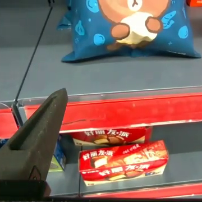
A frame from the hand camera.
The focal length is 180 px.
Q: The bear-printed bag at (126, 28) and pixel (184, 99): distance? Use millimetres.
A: 110 mm
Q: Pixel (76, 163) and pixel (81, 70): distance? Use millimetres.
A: 419 mm
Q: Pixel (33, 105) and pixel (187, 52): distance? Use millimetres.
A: 208 mm
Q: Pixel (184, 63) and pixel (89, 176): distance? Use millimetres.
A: 388 mm
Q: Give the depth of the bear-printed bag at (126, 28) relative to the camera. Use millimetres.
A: 218 mm
